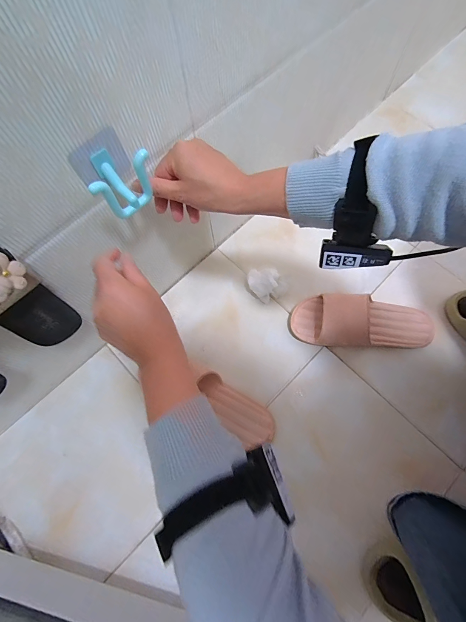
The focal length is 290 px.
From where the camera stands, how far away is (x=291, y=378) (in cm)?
54.4

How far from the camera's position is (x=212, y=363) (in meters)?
0.543

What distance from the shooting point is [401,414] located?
1.706ft

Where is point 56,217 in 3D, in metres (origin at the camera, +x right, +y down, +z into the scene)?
(-0.189, -0.100, 0.309)

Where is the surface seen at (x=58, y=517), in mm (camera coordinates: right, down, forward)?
(-287, 342, 477)

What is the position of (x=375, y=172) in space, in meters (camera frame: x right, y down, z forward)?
(0.118, -0.114, 0.239)

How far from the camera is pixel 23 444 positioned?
515 mm

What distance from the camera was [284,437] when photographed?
49.9 centimetres

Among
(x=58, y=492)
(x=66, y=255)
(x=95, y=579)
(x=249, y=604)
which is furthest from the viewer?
(x=58, y=492)

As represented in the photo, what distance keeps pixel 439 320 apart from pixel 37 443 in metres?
0.796

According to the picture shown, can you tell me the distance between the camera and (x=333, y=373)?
546 mm

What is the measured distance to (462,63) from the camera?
80.6cm

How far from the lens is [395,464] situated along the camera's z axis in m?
0.487

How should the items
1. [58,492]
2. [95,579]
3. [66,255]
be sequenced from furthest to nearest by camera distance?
[58,492] > [95,579] > [66,255]

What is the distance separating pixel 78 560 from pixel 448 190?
0.679m

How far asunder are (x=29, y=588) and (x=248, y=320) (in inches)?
19.66

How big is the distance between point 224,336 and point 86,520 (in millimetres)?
380

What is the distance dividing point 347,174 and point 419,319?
425mm

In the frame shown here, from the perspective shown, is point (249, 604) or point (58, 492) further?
point (58, 492)

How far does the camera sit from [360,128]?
2.342 feet

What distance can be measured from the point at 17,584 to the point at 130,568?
150 mm

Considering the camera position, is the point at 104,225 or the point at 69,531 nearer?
the point at 104,225

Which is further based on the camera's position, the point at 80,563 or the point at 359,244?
the point at 80,563
